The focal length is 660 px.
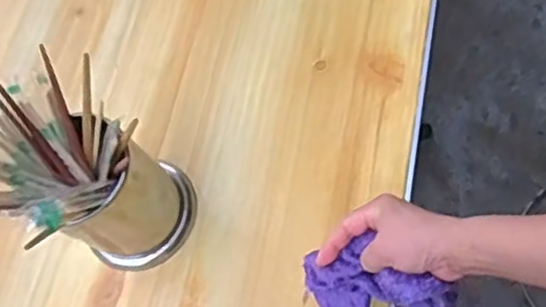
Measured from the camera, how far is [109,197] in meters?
0.573

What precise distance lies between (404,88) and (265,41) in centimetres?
17.3

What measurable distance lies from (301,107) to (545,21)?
0.990 m

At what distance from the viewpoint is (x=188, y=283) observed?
0.699 m

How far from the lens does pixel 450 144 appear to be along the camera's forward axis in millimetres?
1392

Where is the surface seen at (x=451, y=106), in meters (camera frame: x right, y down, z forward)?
(0.399, -0.103, 1.437)

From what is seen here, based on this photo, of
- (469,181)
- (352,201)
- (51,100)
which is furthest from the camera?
(469,181)

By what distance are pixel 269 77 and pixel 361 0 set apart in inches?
5.62

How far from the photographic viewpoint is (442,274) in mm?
533

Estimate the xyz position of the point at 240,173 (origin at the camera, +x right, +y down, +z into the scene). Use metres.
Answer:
(-0.033, 0.021, 0.730)

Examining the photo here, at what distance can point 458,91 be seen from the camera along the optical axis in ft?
4.756

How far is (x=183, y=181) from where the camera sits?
0.734m

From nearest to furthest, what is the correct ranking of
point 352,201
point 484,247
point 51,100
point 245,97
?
point 484,247, point 51,100, point 352,201, point 245,97

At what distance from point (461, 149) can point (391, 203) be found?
89.2 cm

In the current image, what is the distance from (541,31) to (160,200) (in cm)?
114.7

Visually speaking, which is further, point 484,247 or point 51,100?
point 51,100

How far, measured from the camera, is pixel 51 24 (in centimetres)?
83.4

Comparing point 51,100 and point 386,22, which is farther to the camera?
point 386,22

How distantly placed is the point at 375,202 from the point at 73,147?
27.0 centimetres

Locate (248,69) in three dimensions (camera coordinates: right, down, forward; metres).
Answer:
(-0.027, -0.096, 0.766)

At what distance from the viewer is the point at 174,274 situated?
705 mm

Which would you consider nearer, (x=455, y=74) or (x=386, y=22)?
(x=386, y=22)

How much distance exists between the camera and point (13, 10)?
0.852m
